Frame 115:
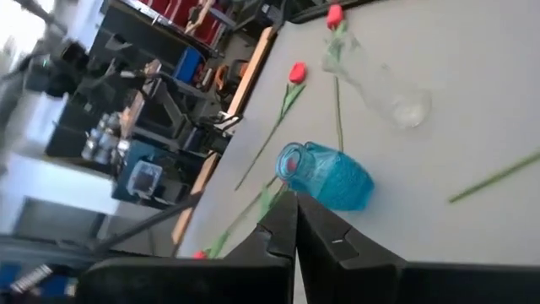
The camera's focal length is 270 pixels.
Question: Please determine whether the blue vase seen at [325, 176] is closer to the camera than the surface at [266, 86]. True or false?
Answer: True

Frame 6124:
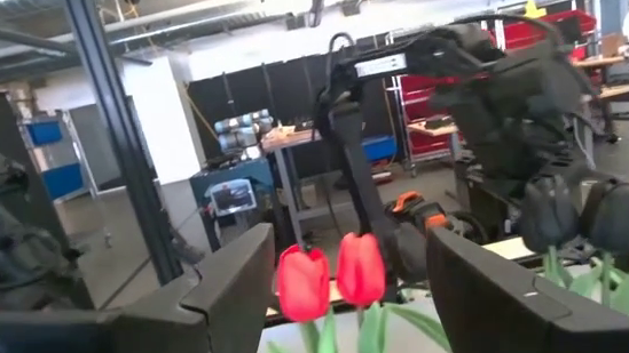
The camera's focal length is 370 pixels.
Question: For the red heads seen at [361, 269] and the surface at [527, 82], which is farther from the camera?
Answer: The surface at [527, 82]

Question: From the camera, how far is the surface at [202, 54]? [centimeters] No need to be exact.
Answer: 493 cm

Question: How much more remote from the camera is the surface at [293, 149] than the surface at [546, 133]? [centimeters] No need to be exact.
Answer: 273 cm

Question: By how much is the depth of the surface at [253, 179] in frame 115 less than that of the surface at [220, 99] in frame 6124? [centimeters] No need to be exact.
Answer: 391 cm

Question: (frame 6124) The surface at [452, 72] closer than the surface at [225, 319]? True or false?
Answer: False

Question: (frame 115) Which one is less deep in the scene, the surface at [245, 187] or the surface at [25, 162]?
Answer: The surface at [245, 187]

